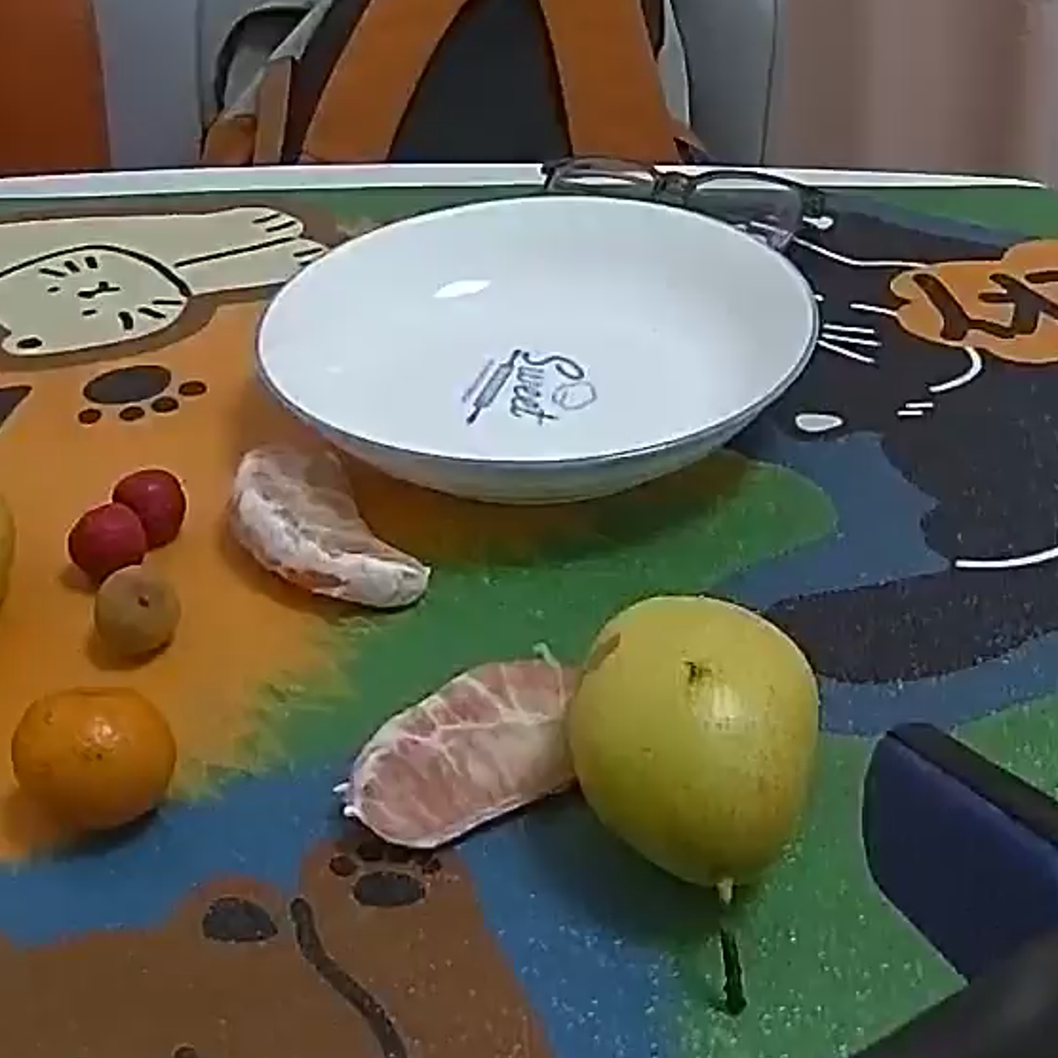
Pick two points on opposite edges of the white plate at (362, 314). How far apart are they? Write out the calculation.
Real size ≈ 20.2 cm
Edge pixels: (255, 348), (813, 348)
Apparent size = 813 - 255 = 558 px
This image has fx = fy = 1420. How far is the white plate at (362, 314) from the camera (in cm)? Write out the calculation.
Distance from the camera = focal length × real size / apparent size = 1420 × 20.2 / 558 = 51.4 cm
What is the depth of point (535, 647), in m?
0.424
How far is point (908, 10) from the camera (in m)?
1.674
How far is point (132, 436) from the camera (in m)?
0.553
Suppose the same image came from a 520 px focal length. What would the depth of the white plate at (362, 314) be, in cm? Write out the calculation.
Distance from the camera = focal length × real size / apparent size = 520 × 20.2 / 558 = 18.8 cm
